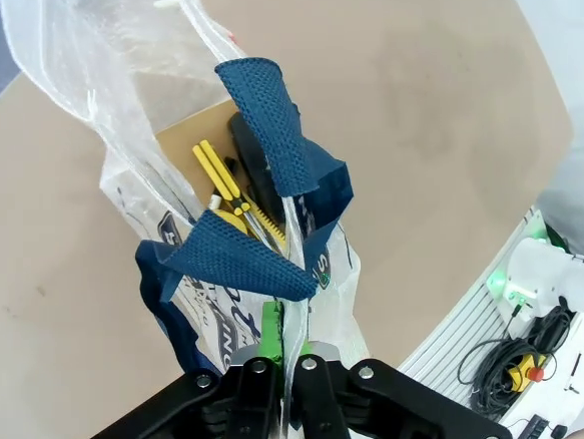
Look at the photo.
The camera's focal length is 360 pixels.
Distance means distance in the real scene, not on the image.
How much is the distance from the spot at pixel 458,399 to the spot at pixel 415,168? approx. 23.1 inches
Can you tell how far the spot at pixel 524,153 is from the camera? approx. 19.5 inches
What distance separates the spot at pixel 75,260 from the camera? approx. 13.4 inches
What's the distance to the spot at pixel 455,204 from the camera position? approx. 18.3 inches
